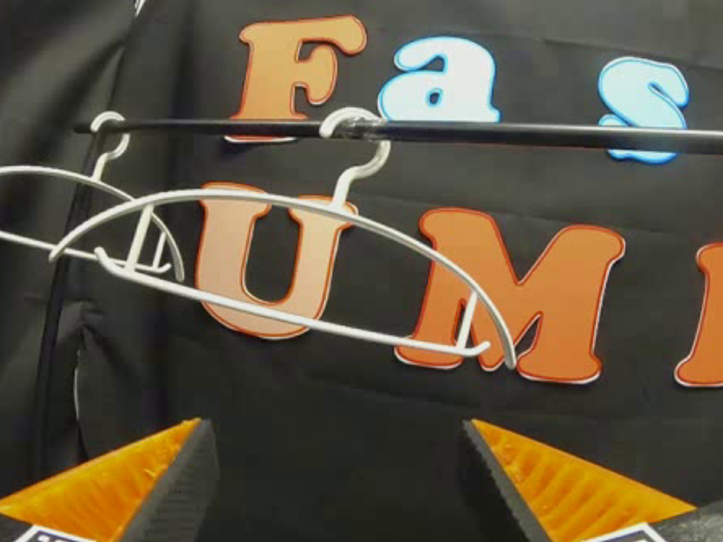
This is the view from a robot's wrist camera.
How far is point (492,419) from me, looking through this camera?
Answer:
80.8 cm
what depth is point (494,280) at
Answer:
79.1 cm
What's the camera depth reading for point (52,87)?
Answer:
82.3 cm
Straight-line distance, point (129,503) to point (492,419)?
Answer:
77.4 cm
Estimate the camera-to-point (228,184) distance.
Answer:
91.9 cm
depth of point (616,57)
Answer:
78.0 cm
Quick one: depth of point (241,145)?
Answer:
91.5 cm
